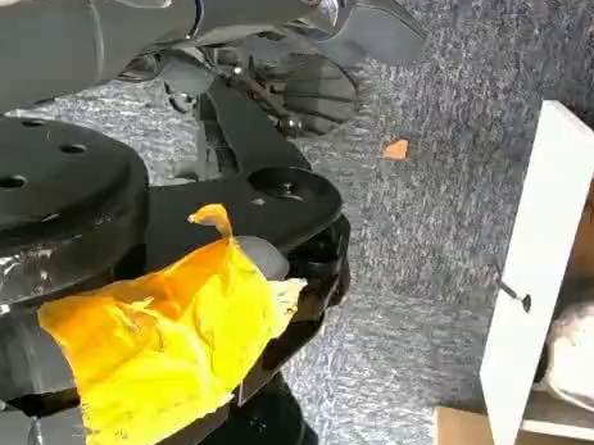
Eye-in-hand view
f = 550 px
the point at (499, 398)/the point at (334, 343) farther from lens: point at (334, 343)
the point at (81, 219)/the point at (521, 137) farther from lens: point at (521, 137)
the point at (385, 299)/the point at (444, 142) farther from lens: point at (385, 299)
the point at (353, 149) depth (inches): 25
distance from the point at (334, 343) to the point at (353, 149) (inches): 11
